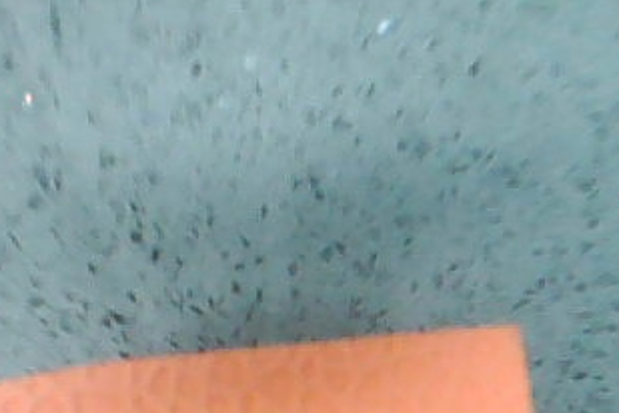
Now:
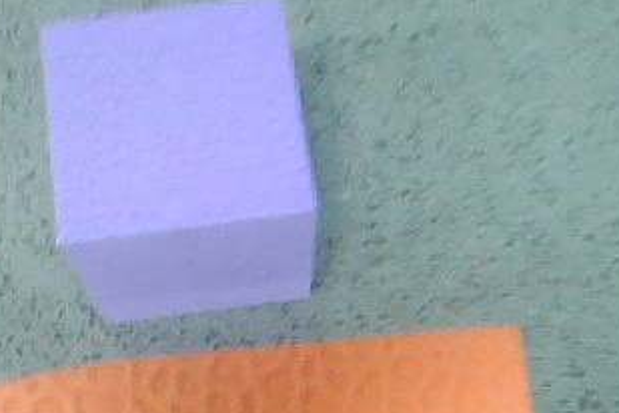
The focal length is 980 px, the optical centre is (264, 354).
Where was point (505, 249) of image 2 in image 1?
out of view
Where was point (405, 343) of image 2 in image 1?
moved
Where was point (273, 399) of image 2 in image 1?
moved
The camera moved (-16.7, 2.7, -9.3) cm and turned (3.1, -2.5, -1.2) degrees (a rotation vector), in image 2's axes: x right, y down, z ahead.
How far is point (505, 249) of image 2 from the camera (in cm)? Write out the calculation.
In image 1: out of view, so can't triangulate
Depth by eye ≈ 28.3 cm
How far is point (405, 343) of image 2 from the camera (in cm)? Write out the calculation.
In image 1: it moved, so can't triangulate
Depth by eye ≈ 10.7 cm
